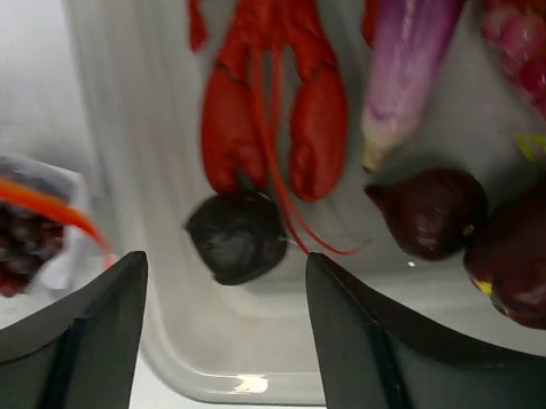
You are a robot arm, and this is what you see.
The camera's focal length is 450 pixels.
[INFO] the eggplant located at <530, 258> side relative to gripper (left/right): right
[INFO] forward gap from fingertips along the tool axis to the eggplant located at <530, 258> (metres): 0.029
